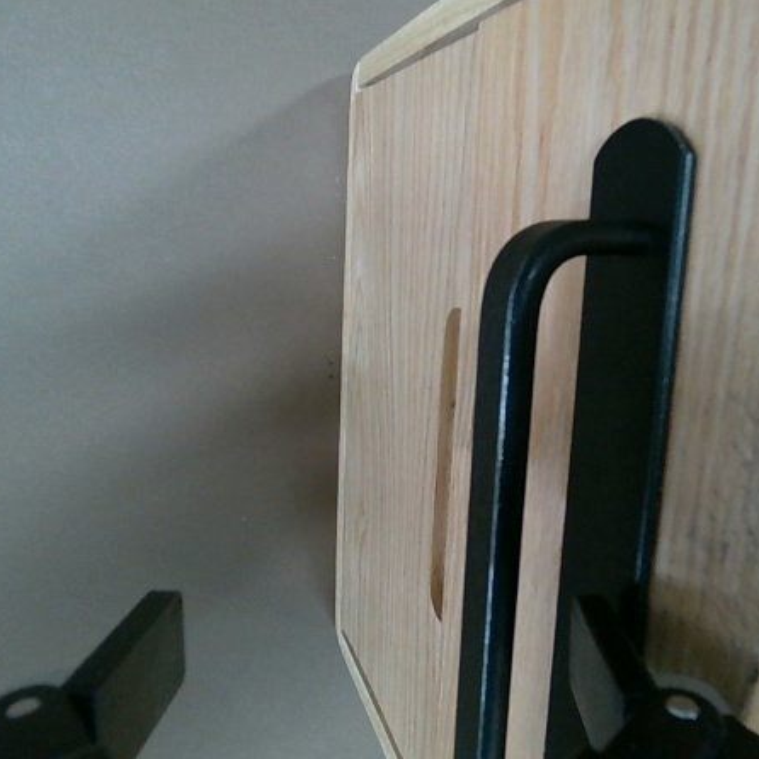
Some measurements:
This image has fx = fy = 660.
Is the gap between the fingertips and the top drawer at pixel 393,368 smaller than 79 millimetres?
No
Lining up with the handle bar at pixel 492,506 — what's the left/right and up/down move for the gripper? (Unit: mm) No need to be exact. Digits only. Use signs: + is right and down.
(26, -28)
